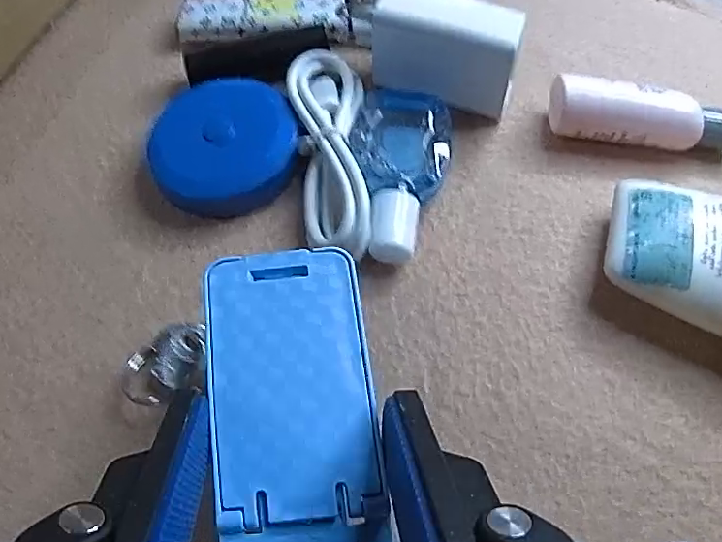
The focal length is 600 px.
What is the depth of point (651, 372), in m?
0.144
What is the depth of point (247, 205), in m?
0.180
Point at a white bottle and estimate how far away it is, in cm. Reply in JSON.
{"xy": [589, 106], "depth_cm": 17.0}
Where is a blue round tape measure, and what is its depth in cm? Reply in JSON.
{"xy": [223, 145], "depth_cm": 18.2}
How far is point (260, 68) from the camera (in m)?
0.204
